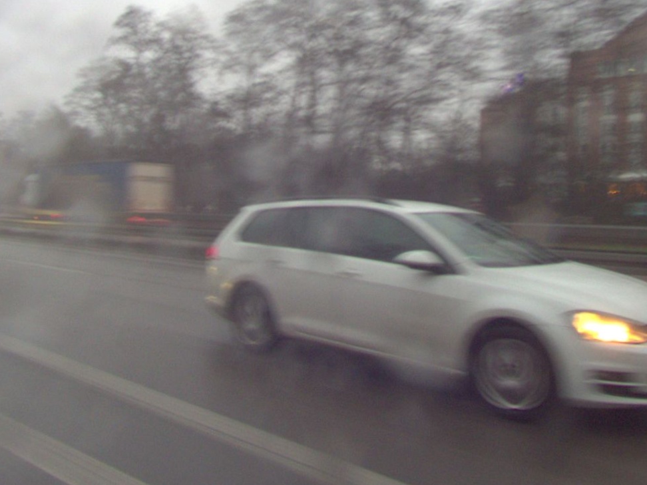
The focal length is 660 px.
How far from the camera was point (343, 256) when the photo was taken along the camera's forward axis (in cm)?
572

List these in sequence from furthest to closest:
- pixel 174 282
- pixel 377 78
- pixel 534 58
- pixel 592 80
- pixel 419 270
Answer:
pixel 377 78, pixel 534 58, pixel 592 80, pixel 174 282, pixel 419 270

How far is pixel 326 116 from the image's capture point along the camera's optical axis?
39.4m

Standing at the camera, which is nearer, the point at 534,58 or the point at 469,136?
the point at 534,58

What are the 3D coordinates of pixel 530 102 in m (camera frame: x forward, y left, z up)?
(34.42, -10.82, 7.14)

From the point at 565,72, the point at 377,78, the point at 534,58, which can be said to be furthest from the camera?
the point at 377,78

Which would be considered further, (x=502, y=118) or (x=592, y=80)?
(x=502, y=118)

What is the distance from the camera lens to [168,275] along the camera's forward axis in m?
13.1

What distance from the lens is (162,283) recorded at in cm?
1198

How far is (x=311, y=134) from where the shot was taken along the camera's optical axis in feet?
149

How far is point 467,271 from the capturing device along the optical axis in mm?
5954

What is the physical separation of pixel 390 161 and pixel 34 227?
18.4 metres

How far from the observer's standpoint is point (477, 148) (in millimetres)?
38803

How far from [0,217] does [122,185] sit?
11.2 metres

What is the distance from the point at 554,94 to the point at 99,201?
2727 centimetres

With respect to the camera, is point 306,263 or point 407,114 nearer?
point 306,263

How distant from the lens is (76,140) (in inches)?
2857

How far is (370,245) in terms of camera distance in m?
5.81

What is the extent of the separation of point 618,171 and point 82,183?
104 feet

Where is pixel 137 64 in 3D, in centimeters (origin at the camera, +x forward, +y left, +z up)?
(5915, 1697, 1581)

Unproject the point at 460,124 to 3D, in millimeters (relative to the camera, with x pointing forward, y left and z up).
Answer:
(43185, -8956, 7528)

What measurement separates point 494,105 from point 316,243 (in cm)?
2869

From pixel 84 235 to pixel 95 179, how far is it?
20.4 m
